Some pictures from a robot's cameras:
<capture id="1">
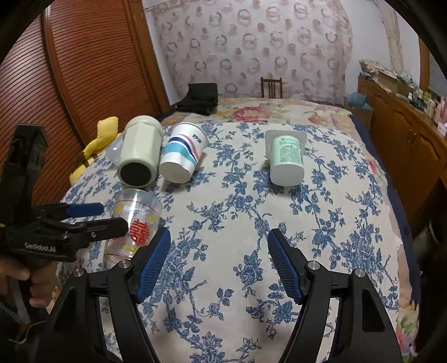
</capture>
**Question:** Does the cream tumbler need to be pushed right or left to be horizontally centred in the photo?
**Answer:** right

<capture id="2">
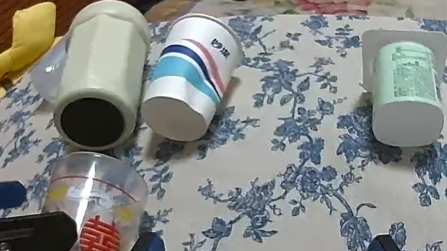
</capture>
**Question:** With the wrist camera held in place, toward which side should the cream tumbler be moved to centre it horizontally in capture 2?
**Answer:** right

